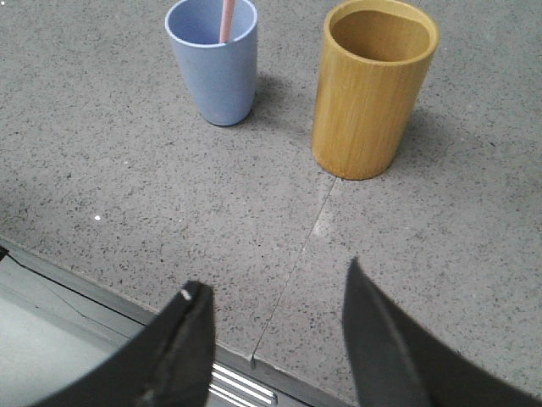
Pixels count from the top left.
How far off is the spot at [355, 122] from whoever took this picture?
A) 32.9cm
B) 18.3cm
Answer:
A
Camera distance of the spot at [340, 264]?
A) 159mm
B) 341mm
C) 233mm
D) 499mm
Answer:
B
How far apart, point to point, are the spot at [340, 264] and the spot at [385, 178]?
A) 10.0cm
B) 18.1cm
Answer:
A
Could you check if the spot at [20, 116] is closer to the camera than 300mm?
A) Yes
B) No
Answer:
B
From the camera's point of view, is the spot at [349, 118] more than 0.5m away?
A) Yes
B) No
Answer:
B
